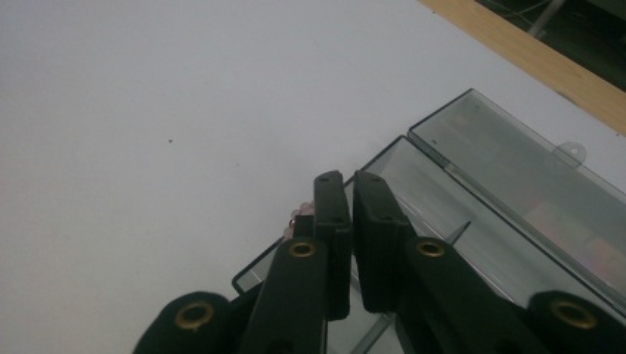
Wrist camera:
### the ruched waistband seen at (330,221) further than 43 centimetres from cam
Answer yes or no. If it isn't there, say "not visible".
not visible

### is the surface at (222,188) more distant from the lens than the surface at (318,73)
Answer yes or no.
no

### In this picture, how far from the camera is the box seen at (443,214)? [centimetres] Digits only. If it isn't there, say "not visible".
21.0

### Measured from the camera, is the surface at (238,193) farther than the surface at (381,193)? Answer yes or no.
yes

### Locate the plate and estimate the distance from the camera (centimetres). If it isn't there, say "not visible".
not visible

